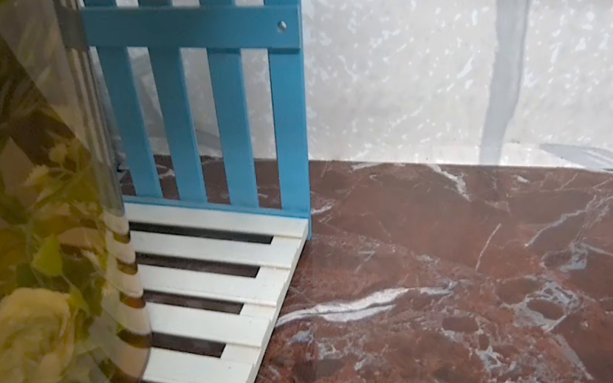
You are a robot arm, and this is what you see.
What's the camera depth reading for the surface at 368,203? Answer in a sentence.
The depth is 15.8in.

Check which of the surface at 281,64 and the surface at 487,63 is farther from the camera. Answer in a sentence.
The farther one is the surface at 487,63.

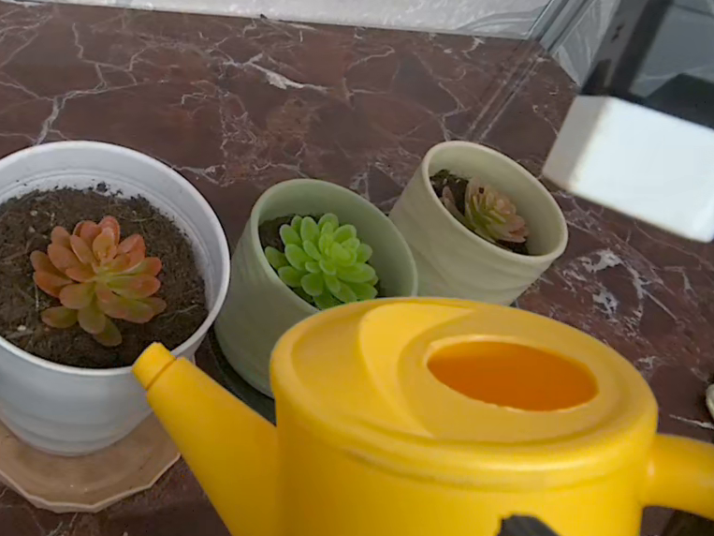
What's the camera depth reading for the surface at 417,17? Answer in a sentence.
The depth is 33.1in.

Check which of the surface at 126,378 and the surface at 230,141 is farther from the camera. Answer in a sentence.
The farther one is the surface at 230,141.

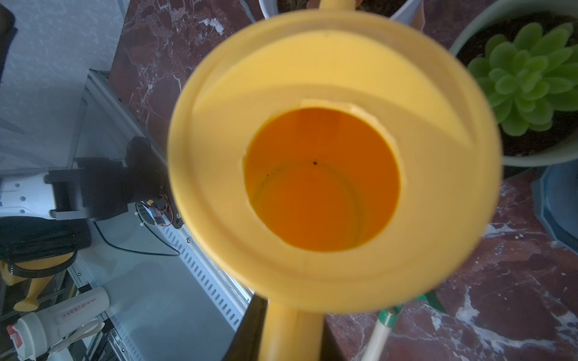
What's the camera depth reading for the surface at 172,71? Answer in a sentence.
The depth is 14.7in.

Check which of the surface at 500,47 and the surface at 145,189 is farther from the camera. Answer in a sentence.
The farther one is the surface at 145,189.

